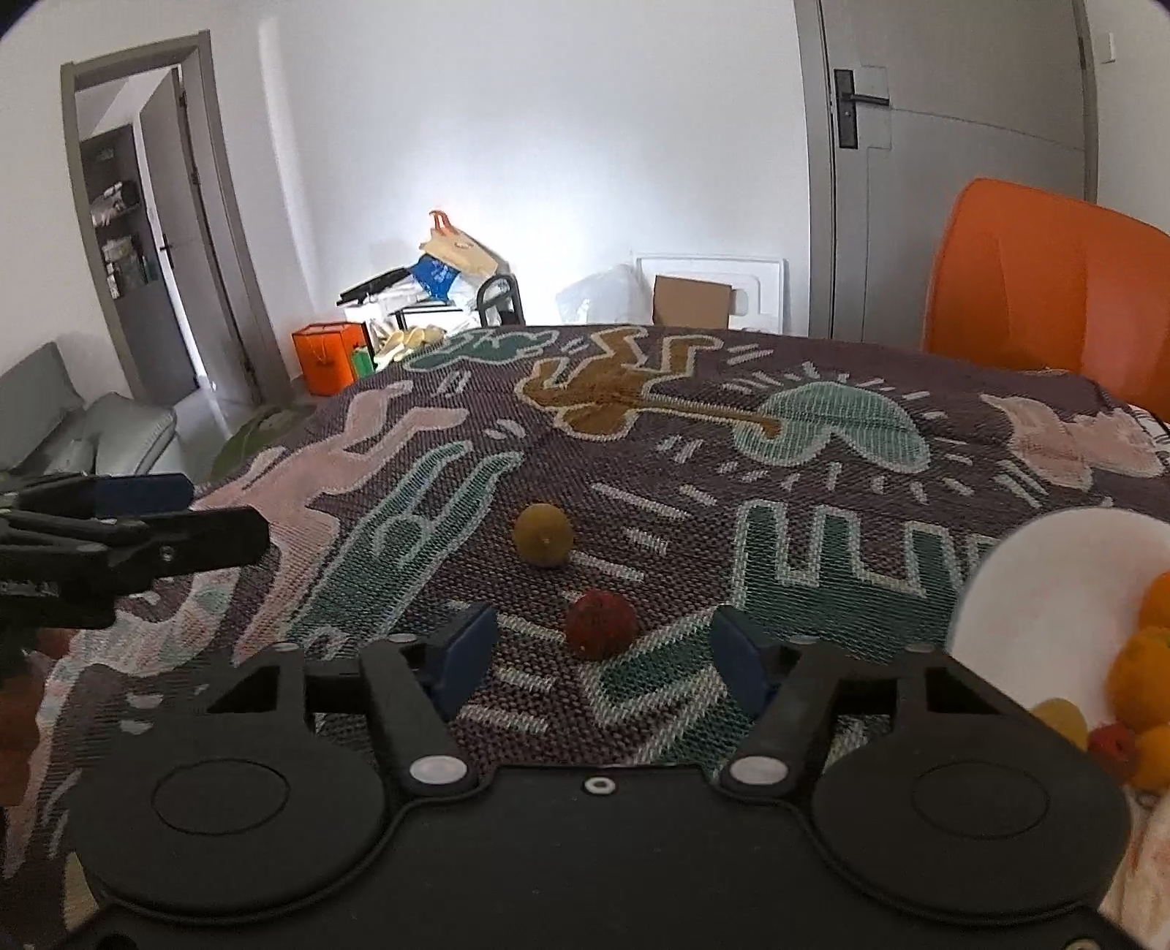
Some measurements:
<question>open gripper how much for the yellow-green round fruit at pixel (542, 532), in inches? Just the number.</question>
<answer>1.0</answer>
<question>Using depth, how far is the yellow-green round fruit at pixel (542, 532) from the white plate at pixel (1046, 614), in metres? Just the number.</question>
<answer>0.206</answer>
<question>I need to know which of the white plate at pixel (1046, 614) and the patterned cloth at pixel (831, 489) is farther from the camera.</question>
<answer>patterned cloth</answer>
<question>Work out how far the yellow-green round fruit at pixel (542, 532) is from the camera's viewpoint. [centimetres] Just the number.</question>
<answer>22.7</answer>
